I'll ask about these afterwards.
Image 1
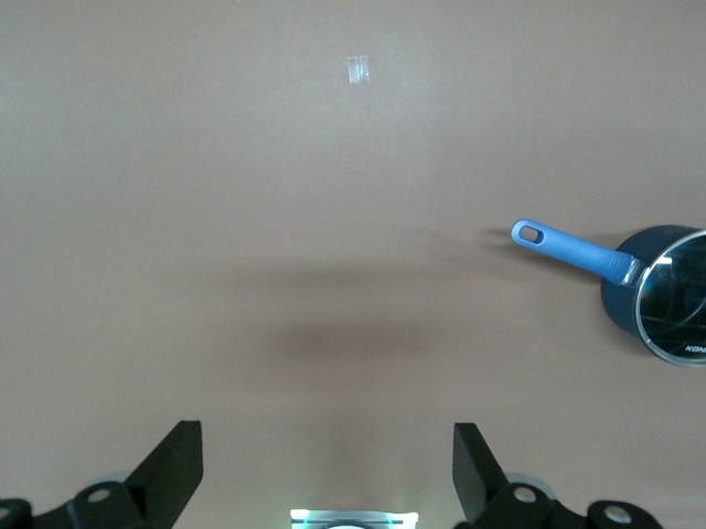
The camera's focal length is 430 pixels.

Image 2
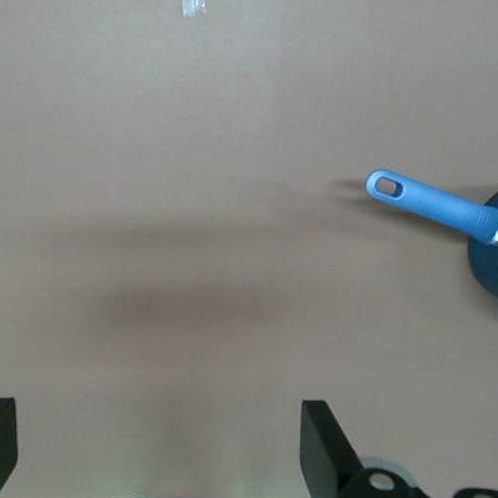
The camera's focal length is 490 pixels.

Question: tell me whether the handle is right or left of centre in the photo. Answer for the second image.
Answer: right

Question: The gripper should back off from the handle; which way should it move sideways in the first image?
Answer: left

